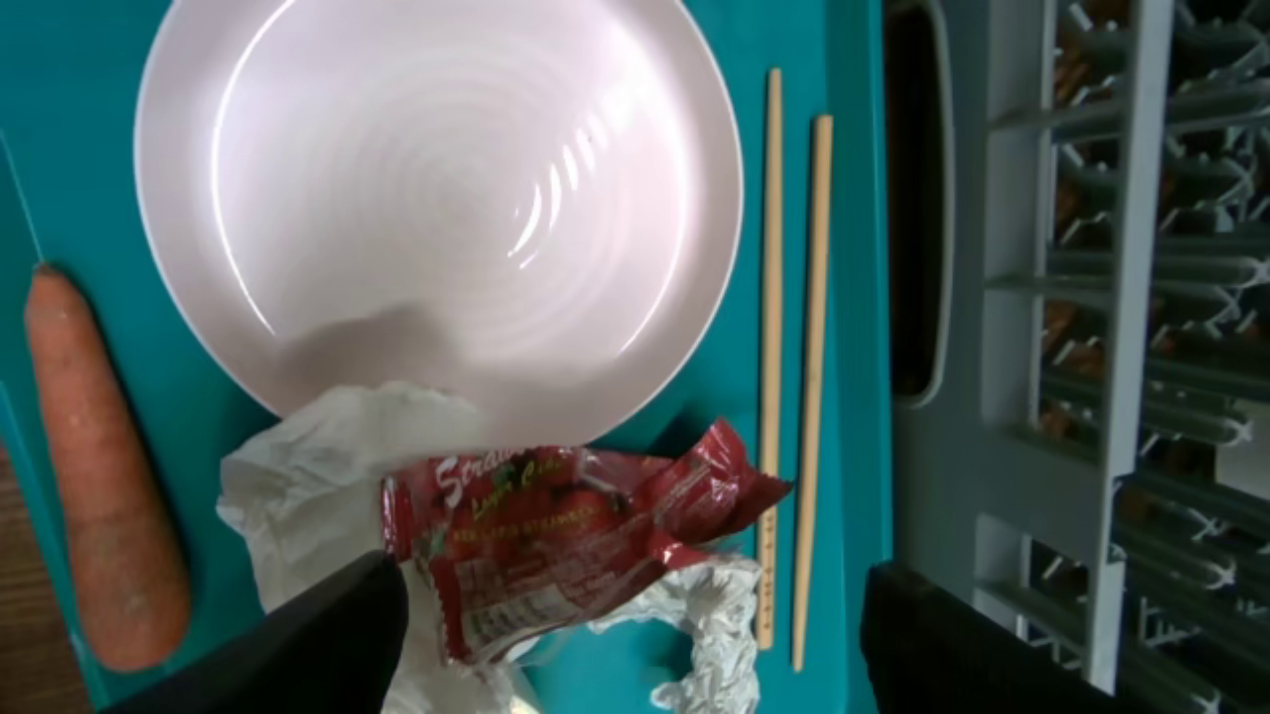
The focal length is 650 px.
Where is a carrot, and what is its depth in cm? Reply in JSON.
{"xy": [129, 576], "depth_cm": 19.8}
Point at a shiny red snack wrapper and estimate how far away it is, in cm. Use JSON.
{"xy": [544, 528], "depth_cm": 21.3}
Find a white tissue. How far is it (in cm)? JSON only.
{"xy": [703, 601], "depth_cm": 21.7}
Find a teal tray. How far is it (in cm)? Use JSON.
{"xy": [72, 40], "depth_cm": 19.0}
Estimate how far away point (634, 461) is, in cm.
22.9
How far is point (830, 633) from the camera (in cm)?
29.8
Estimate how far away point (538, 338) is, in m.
0.236
